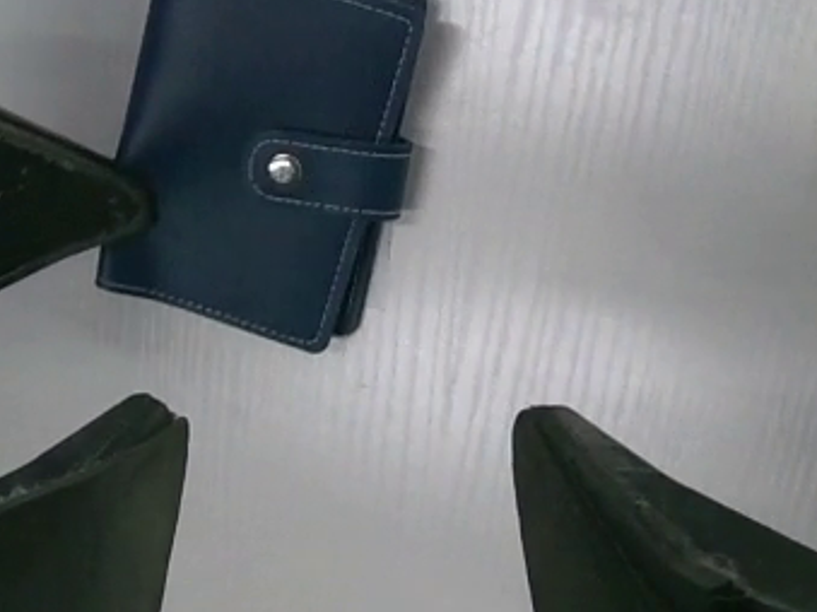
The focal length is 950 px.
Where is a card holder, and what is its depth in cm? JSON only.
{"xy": [266, 150], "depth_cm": 27.1}
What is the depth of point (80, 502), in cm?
9.8
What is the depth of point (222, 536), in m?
0.32
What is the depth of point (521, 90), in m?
0.26
